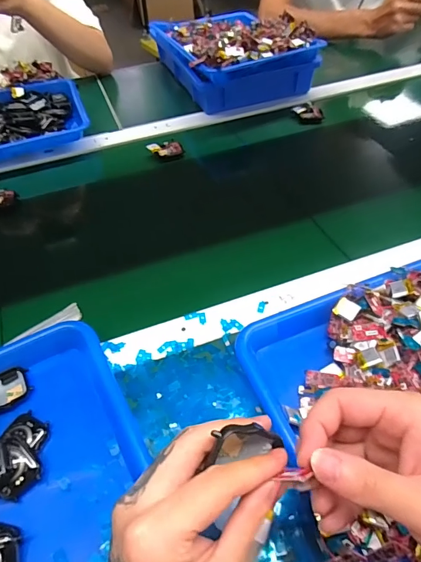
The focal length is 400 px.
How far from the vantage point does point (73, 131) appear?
2.148ft

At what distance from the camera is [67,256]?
105.0cm

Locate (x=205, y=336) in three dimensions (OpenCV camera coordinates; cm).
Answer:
(-0.5, 5.9, 42.1)

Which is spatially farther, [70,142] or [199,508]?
[70,142]

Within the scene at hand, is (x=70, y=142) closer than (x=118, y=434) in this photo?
No

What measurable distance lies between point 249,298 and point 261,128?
39.0 cm

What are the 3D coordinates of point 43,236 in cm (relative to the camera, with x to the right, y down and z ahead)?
(-41.3, -10.9, 98.3)

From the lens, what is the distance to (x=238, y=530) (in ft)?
0.66

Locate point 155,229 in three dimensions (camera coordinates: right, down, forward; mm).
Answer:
(-143, -132, 1026)

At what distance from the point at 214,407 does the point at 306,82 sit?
638 mm

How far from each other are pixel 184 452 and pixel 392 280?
309 millimetres

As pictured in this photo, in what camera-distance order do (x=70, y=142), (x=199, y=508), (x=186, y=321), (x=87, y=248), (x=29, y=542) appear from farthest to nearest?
(x=87, y=248) → (x=70, y=142) → (x=186, y=321) → (x=29, y=542) → (x=199, y=508)

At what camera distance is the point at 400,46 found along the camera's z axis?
1.09 m

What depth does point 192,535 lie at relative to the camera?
0.601 ft

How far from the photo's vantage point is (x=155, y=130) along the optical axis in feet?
2.32

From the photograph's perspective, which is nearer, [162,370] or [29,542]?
[29,542]

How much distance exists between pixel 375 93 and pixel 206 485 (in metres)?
1.01

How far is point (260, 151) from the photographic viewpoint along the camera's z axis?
792 millimetres

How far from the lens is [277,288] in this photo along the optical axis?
463 mm

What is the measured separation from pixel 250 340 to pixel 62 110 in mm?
570

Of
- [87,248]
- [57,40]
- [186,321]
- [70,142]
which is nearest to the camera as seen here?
[186,321]

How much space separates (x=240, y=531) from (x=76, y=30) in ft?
2.86

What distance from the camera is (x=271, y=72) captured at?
70.6cm
